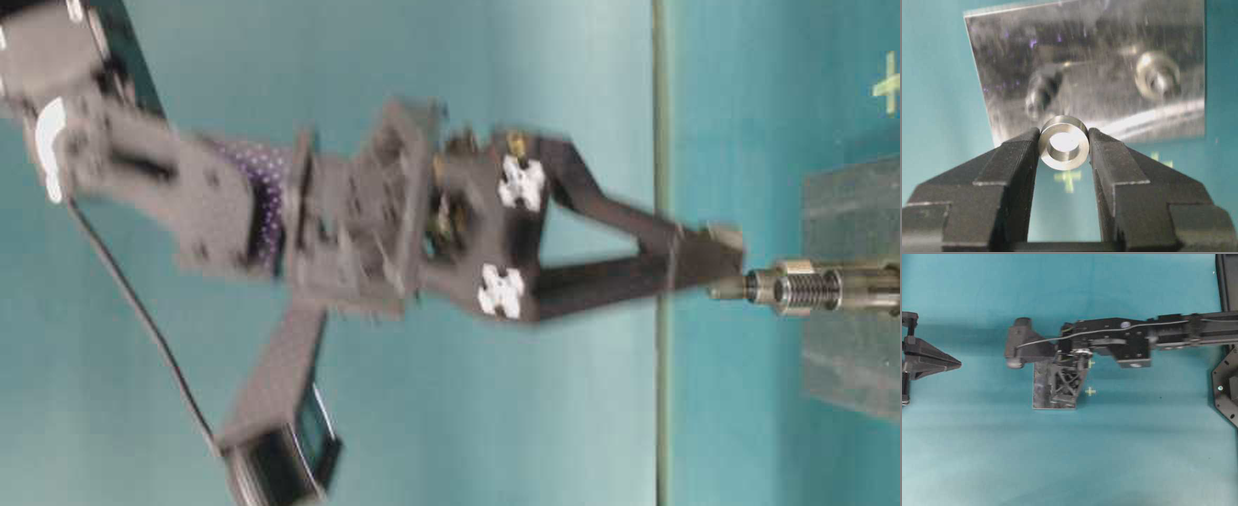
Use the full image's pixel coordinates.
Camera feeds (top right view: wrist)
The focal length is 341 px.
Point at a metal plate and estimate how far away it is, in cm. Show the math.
Position in the image: (1086, 68)
Edges: (978, 75), (1204, 67)
Span in the image = √((1204 − 978)² + (75 − 67)²) = 226 px
Real span ≈ 14.9 cm
Depth = focal length × real span / span in the image = 341 × 14.9 / 226 = 22.5 cm
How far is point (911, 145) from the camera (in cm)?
27.7
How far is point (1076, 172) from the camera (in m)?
0.279
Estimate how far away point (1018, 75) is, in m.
0.227
